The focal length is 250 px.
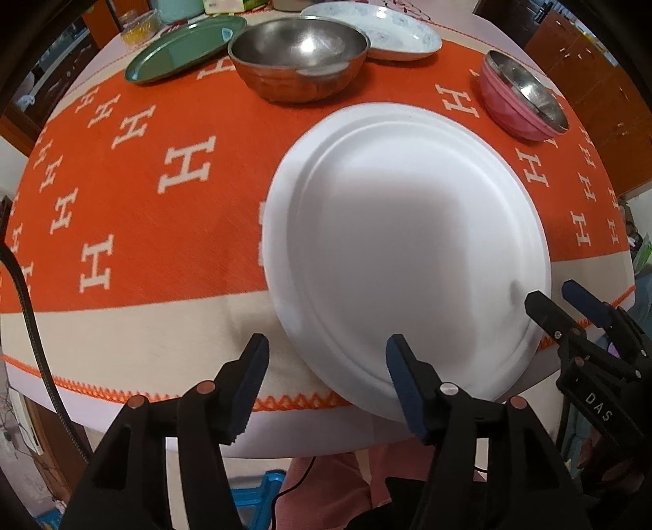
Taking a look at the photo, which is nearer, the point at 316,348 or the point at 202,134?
the point at 316,348

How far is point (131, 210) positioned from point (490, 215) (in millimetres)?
292

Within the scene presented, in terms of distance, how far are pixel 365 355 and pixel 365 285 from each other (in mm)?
43

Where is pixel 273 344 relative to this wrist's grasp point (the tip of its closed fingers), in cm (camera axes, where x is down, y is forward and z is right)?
(0.6, 1.6, -3.1)

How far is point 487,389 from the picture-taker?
0.130m

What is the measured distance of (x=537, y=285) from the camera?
14.9cm

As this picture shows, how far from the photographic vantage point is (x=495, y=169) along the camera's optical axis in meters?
0.163

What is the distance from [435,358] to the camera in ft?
0.484

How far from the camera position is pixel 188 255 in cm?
15.2

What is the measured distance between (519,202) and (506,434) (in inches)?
7.58

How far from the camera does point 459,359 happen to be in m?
0.145

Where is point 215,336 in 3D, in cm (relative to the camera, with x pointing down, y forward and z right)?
(3.8, 14.5, -6.9)

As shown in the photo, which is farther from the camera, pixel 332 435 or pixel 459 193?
pixel 459 193

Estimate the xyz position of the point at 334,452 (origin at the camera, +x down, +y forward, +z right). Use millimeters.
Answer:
(116, 137, 7)

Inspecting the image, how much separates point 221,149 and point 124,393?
0.206 meters

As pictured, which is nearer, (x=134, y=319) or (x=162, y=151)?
(x=134, y=319)

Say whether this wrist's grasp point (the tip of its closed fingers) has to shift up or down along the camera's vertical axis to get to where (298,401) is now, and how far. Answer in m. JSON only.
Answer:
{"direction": "down", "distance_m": 0.043}

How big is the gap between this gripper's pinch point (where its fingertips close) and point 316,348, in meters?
0.006

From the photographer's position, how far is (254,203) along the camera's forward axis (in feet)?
0.527

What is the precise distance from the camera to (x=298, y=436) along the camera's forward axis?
13.7 cm

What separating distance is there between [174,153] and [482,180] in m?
0.259

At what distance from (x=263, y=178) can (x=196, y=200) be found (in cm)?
5.2

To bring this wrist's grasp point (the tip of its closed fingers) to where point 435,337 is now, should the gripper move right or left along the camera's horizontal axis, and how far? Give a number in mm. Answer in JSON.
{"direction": "right", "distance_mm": 74}

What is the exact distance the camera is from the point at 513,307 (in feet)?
0.501

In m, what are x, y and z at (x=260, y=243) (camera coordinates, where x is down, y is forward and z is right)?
(-0.021, 0.156, -0.041)
